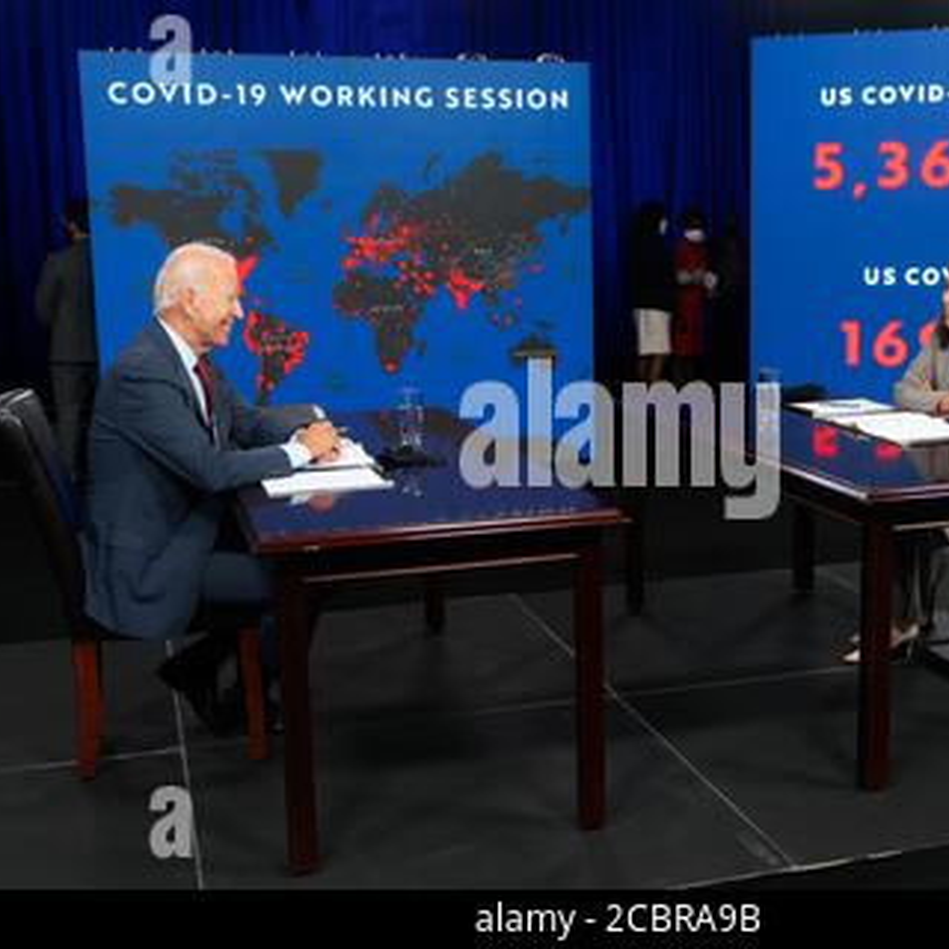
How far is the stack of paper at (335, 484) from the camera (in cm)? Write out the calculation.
Endpoints: (263, 490), (389, 479)
Real span ≈ 28.0 cm
Apparent span = √((389 − 263)² + (490 − 479)²) = 126 px
Focal length ≈ 1410 px
Distance = focal length × real span ÷ apparent span = 1410 × 28.0 ÷ 126 = 313.3 cm
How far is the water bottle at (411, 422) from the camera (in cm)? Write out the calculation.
Endpoints: (413, 386), (413, 451)
Real span ≈ 16.2 cm
Apparent span = 451 − 386 = 65 px
Distance = focal length × real span ÷ apparent span = 1410 × 16.2 ÷ 65 = 351.4 cm
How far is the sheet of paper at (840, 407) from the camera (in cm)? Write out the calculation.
Endpoints: (793, 409), (890, 405)
Real span ≈ 28.9 cm
Apparent span = √((890 − 793)² + (409 − 405)²) = 97 px
Distance = focal length × real span ÷ apparent span = 1410 × 28.9 ÷ 97 = 420.1 cm
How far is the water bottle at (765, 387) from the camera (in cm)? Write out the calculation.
Endpoints: (769, 366), (768, 420)
Real span ≈ 15.3 cm
Apparent span = √((769 − 768)² + (420 − 366)²) = 54 px
Distance = focal length × real span ÷ apparent span = 1410 × 15.3 ÷ 54 = 399.5 cm
